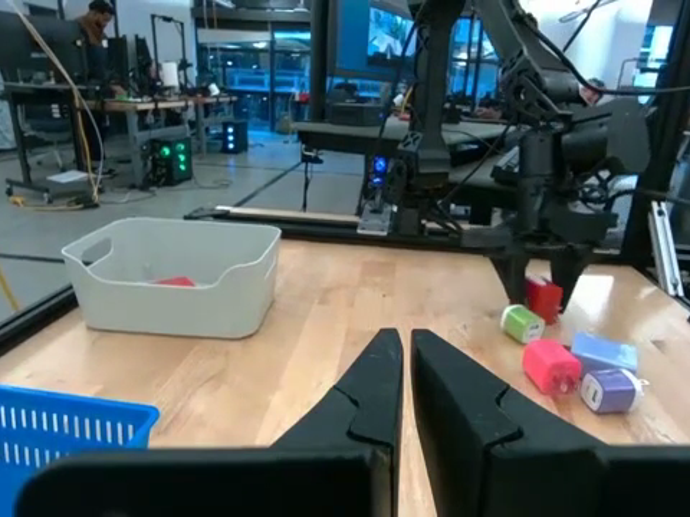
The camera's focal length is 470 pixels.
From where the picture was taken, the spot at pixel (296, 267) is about 68.9 centimetres away.
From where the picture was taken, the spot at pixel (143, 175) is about 378.2 centimetres away.
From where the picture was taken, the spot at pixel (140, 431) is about 28.3 centimetres away.
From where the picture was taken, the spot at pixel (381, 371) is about 8.0 centimetres away.
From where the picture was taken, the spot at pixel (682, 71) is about 63.7 centimetres away.
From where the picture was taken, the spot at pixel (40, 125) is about 345.3 centimetres away.
